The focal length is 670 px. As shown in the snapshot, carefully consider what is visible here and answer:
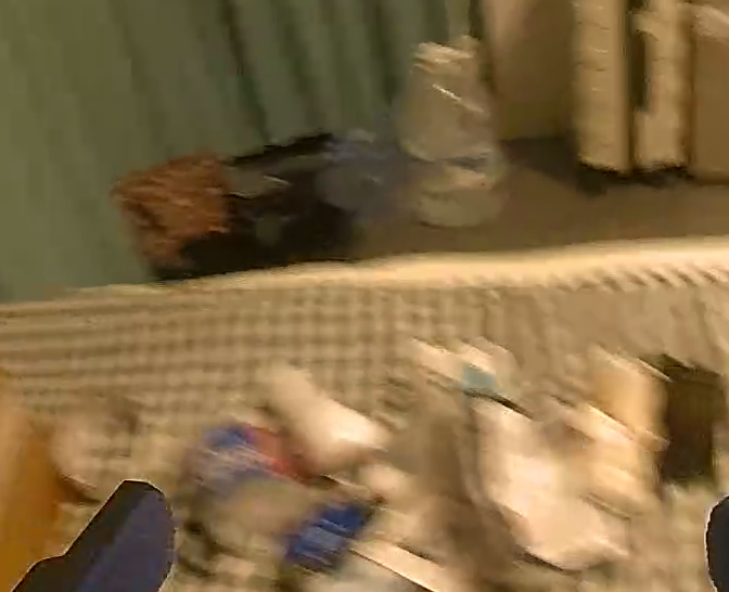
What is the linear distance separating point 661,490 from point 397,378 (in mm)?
198

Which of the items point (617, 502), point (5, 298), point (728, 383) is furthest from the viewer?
point (5, 298)

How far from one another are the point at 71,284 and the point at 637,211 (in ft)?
4.33

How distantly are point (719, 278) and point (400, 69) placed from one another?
1667mm

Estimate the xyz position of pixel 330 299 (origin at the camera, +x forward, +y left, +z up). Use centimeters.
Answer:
(53.0, 2.7, -0.3)

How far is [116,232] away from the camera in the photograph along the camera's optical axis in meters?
1.47

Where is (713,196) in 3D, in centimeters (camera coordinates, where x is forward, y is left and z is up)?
(152.9, -88.5, 25.9)

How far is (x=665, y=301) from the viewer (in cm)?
43.8

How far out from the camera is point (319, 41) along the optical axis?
1950mm

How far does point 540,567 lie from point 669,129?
1.45 m

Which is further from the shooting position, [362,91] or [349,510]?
[362,91]

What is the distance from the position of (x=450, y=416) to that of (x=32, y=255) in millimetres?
1058

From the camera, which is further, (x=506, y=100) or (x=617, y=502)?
(x=506, y=100)

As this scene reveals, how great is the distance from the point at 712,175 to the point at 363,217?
3.024ft

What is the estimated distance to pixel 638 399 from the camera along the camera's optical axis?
36.2cm

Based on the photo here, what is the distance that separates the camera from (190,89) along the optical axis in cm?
190.5

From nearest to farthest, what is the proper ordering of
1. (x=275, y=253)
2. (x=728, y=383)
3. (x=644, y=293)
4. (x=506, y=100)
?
(x=728, y=383) → (x=644, y=293) → (x=275, y=253) → (x=506, y=100)

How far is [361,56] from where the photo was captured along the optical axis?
1.97m

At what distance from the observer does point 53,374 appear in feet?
1.81

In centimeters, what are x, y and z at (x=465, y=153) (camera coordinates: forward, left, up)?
(152.2, -23.3, 33.3)

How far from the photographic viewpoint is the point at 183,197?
172.6 cm

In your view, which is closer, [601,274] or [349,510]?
[349,510]

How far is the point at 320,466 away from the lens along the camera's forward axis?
1.347ft
